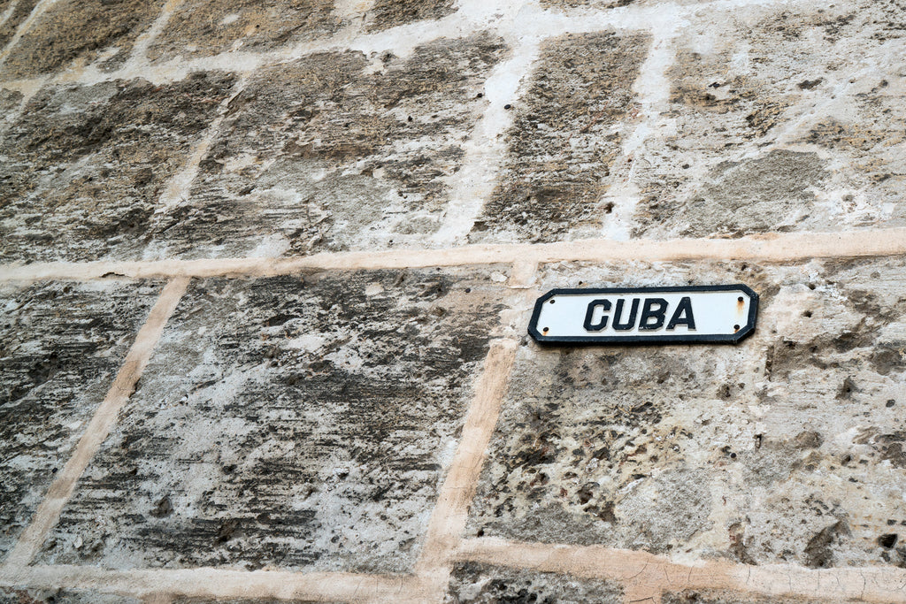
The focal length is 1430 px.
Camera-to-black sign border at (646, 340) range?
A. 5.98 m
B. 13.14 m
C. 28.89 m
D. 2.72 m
D.
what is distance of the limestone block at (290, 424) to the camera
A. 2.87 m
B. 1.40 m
A.
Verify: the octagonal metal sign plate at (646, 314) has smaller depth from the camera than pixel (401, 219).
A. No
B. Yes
B.
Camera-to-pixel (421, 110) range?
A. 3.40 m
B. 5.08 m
A.
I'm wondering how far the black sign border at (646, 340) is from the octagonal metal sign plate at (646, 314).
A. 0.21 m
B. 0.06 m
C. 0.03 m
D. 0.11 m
B.
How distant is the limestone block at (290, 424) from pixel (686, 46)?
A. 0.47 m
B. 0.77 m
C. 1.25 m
C.
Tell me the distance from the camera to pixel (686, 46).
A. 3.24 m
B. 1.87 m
A.
